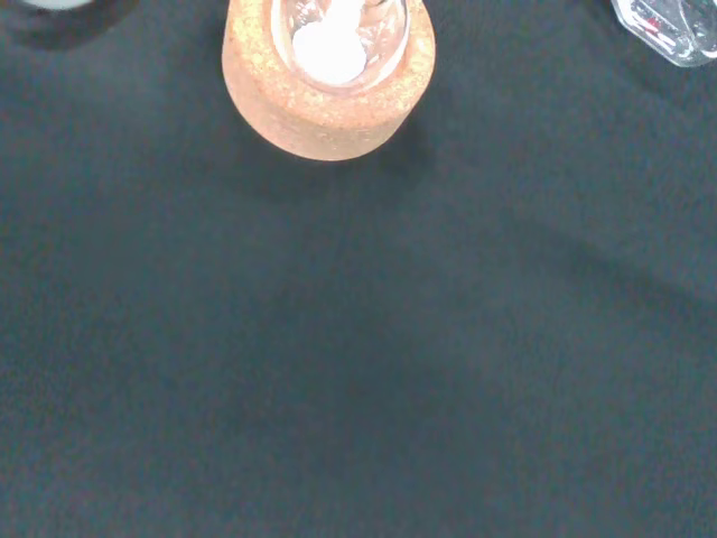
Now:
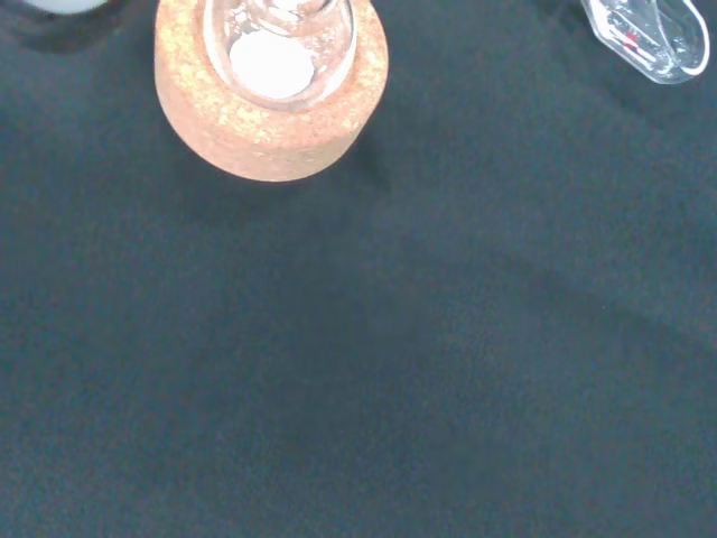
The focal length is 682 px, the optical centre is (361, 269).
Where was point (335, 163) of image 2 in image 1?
[384, 143]
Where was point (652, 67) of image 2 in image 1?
[673, 51]
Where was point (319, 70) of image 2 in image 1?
[373, 57]
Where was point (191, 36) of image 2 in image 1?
[260, 28]
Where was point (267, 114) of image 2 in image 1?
[329, 98]
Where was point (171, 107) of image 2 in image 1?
[241, 93]
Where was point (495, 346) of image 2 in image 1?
[534, 311]
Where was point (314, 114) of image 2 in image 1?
[370, 98]
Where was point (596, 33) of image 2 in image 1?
[620, 19]
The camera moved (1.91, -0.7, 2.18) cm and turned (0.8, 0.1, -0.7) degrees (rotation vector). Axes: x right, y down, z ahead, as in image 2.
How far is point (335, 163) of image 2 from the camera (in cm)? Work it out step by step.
In image 1: (384, 143)
Lens distortion: small
Without the rotation = (384, 143) rotated by (-0.8, -0.1, 0.7) degrees = (384, 153)
Disparity in x = 384 - 335 = 49 px
Pixels from centre = 384 - 361 = 23 px
Depth = (focal length * move right - pixels from centre * move ahead) / disparity = (682 * 1.91 - 23 * 2.18) / 49 = (1302.62 - 50.14) / 49 = 1252.48 / 49 = 25.6 cm
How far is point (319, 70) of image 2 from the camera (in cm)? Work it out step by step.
In image 1: (373, 57)
Lens distortion: small
Without the rotation = (373, 57) rotated by (-0.8, -0.1, 0.7) degrees = (374, 68)
Disparity in x = 374 - 319 = 55 px
Pixels from centre = 374 - 361 = 13 px
Depth = (focal length * move right - pixels from centre * move ahead) / disparity = (682 * 1.91 - 13 * 2.18) / 55 = (1302.62 - 28.34) / 55 = 1274.28 / 55 = 23.2 cm
